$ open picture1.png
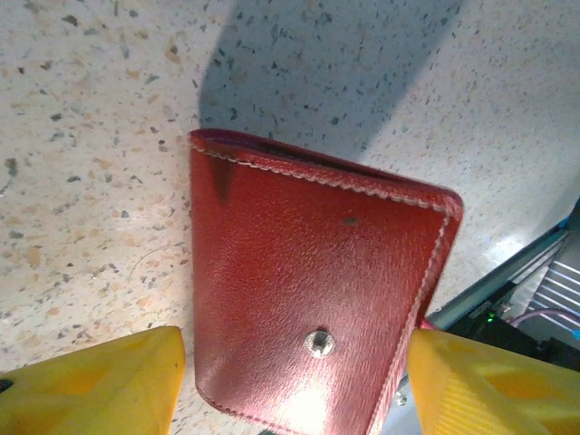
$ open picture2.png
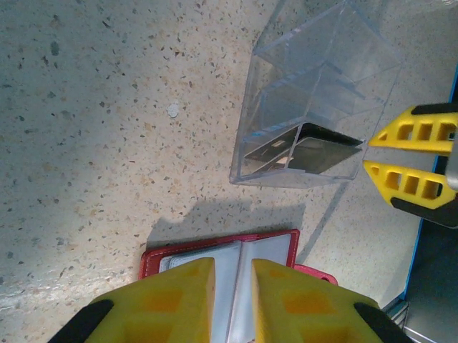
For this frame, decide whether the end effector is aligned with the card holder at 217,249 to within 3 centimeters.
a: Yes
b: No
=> b
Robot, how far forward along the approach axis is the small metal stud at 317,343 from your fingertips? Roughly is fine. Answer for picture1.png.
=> 1 centimeter.
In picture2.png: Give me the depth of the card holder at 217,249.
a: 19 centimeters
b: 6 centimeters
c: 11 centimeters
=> a
